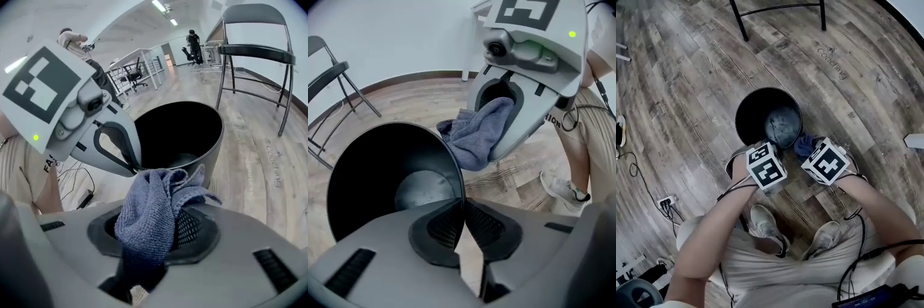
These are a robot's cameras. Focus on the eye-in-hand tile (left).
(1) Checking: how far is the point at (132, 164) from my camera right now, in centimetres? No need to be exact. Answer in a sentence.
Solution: Along the camera's viewing axis, the point at (132, 164) is 15 cm out.
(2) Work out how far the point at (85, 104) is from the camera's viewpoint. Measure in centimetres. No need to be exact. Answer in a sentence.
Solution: The point at (85, 104) sits 7 cm from the camera.
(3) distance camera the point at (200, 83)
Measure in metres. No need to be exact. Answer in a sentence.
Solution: The range from the camera to the point at (200, 83) is 1.03 m.
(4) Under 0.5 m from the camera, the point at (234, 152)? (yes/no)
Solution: Yes
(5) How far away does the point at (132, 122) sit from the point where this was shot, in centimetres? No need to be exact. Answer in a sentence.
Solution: Relative to the camera, the point at (132, 122) sits at a depth of 14 cm.
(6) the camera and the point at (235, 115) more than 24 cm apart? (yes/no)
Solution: Yes
